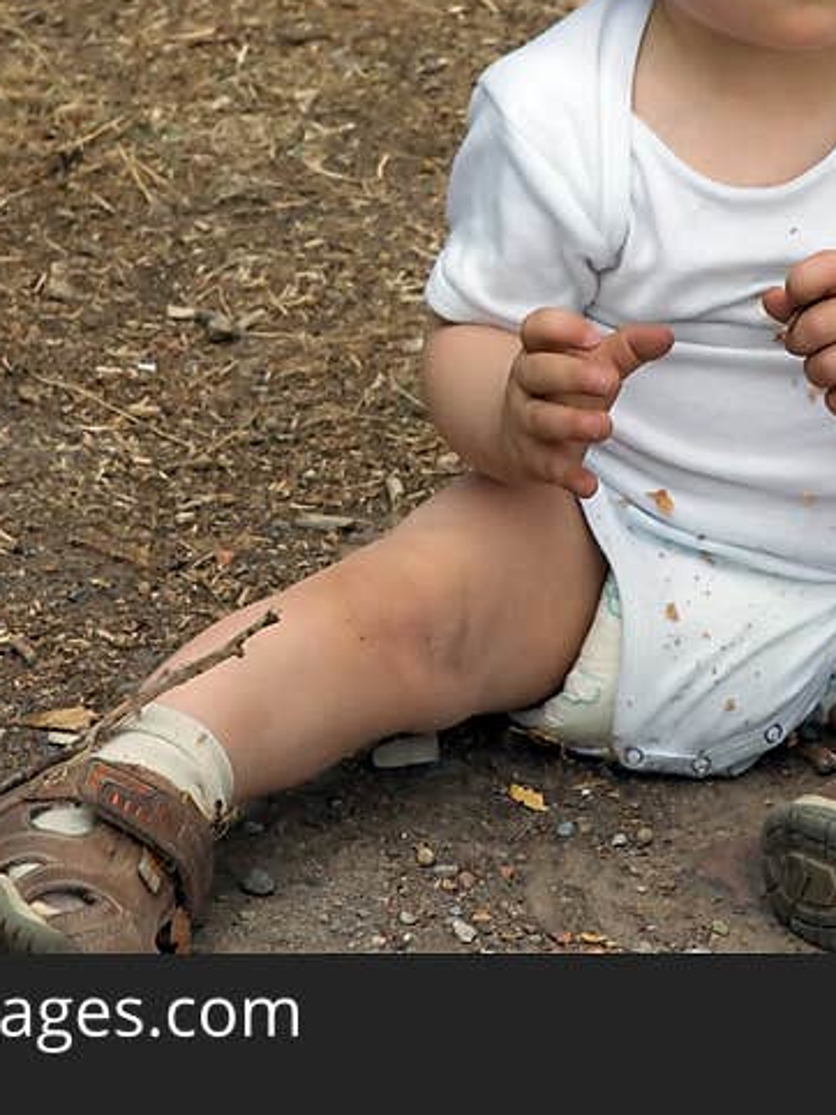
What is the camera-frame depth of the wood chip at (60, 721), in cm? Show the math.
Edges: (24, 725), (100, 716)
Actual size across the view ≈ 7.1 cm
Apparent size = sqrt((100 - 24)^2 + (725 - 716)^2) = 77 px
Focal length ≈ 3100 px
Depth = focal length * actual size / apparent size = 3100 * 7.1 / 77 = 285.8 cm
